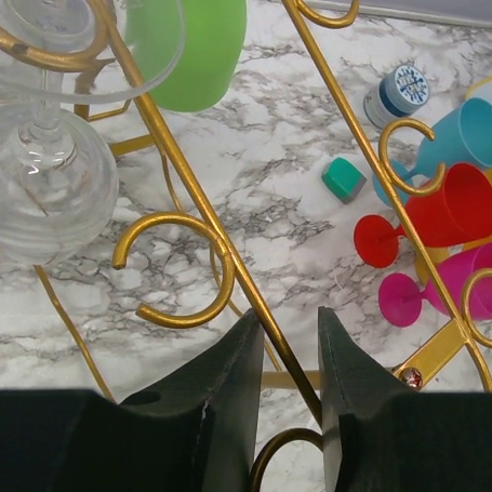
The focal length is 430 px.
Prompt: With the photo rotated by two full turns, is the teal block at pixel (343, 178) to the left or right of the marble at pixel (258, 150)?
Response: Right.

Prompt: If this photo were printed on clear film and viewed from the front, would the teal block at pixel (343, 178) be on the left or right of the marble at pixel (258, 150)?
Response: Right.

